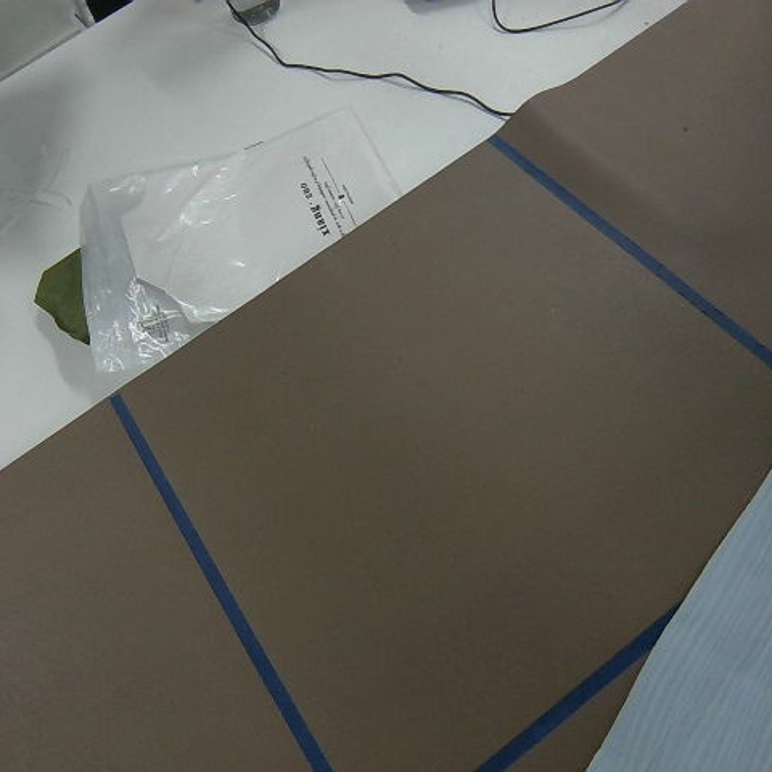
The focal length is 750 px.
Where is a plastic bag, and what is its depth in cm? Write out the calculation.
Pixel: (182, 242)
Endpoints: (84, 284), (396, 193)
Size in pixels = sqrt((396 - 84)^2 + (284 - 193)^2) = 325 px
Real size: about 34.0 cm
Depth = focal length * real size / size in pixels = 750 * 34.0 / 325 = 78.5 cm
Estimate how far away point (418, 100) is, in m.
0.873
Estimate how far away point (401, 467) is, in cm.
54.2
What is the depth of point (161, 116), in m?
0.952
